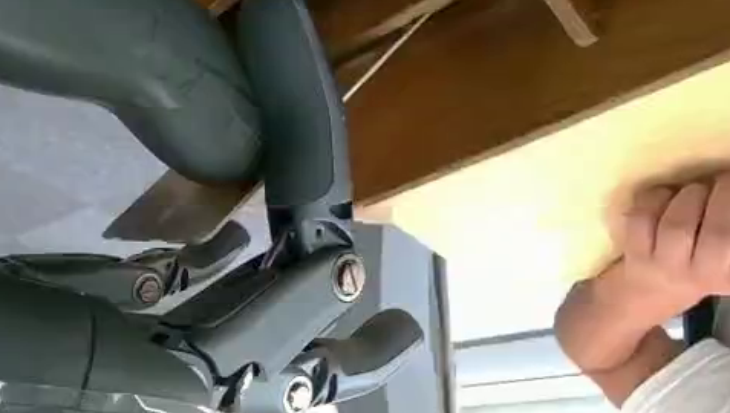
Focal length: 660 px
the point at <660, 347> vs the point at <723, 159> closest: point at <723, 159>
d_depth(the point at <452, 245>, the point at <513, 187>) (centimeters): 8.8
the point at <51, 190> depth value (centimeters): 216.8
distance between the point at <660, 347> and the point at <723, 159> (centimeters): 33.4
the point at <700, 269> depth estimate (centimeters): 46.4
the point at <582, 201> distance from lens (centimeters): 49.2
